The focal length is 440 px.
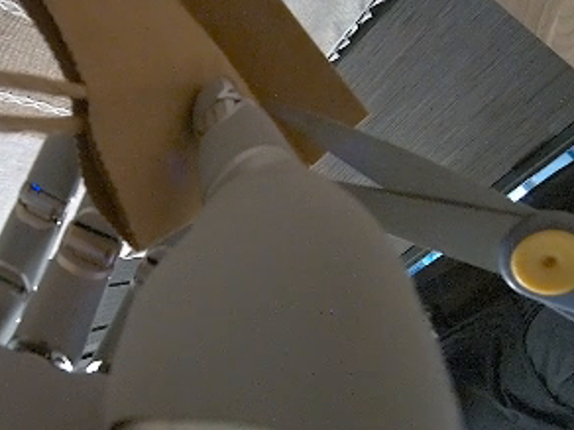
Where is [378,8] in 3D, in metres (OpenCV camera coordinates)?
(0.172, -0.395, 1.056)

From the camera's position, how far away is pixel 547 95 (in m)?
2.045

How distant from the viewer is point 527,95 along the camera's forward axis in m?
2.065

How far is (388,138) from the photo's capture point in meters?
2.213

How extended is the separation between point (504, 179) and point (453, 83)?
0.423 m

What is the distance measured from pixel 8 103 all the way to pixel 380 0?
2.586ft

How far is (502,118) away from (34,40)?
194.2cm

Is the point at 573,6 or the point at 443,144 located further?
the point at 443,144

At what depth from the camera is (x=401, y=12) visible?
217.9 centimetres

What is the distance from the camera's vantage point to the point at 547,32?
0.742 metres

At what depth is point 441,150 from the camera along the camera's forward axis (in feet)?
7.056

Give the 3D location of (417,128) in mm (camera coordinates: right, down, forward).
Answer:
(528, -334, 2176)

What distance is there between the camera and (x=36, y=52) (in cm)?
52.3

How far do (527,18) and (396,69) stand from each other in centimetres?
147.2

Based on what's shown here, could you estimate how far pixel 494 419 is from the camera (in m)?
1.571
